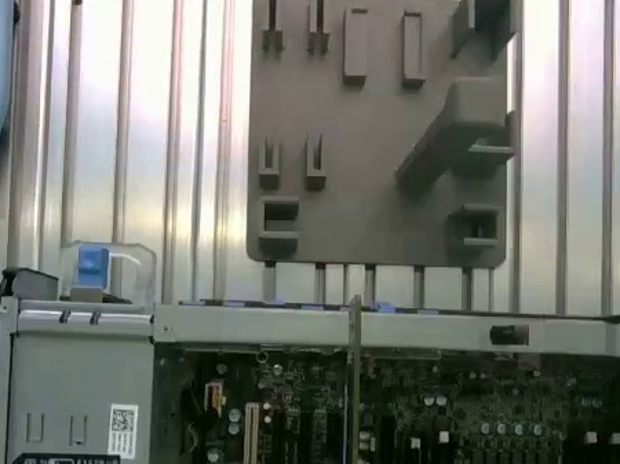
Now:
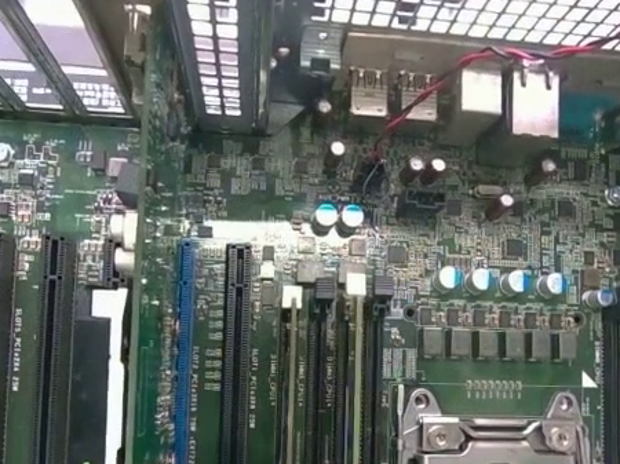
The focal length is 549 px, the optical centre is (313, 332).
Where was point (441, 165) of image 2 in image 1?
[484, 376]
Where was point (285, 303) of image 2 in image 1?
[413, 446]
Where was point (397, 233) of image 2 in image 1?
[460, 403]
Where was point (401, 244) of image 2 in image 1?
[462, 408]
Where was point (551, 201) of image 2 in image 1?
[538, 385]
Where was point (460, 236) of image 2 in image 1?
[492, 404]
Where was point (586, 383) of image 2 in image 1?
out of view
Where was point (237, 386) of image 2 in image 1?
out of view
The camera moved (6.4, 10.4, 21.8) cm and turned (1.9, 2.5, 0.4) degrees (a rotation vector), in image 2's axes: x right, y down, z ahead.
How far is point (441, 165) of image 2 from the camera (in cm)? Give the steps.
Match in image 1: (484, 376)
Lens distortion: small
Without the rotation = (484, 376) rotated by (-1.9, -2.5, -0.4) degrees = (459, 393)
Disparity in y = 393 - 165 = 228 px
Pixels from centre = 393 - 332 = 61 px
Depth = (focal length * move down - pixels from centre * move ahead) / disparity = (549 * 10.4 - 61 * 21.8) / 228 = (5709.6 - 1329.8) / 228 = 4379.8 / 228 = 19.2 cm
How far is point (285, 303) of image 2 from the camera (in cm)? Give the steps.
Match in image 1: (413, 446)
Lens distortion: small
Without the rotation = (413, 446) rotated by (-1.9, -2.5, -0.4) degrees = (390, 464)
Disparity in y = 464 - 303 = 161 px
Pixels from centre = 464 - 332 = 132 px
Depth = (focal length * move down - pixels from centre * move ahead) / disparity = (549 * 10.4 - 132 * 21.8) / 161 = (5709.6 - 2877.6) / 161 = 2832 / 161 = 17.6 cm
